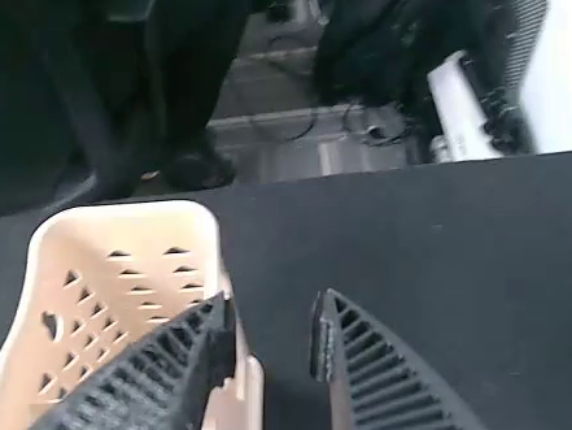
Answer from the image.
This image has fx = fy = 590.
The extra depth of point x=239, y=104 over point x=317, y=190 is 0.710 metres.
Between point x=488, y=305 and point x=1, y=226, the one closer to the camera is point x=488, y=305.
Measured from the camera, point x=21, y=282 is 0.399 metres away.
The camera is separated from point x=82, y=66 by 0.690 metres.
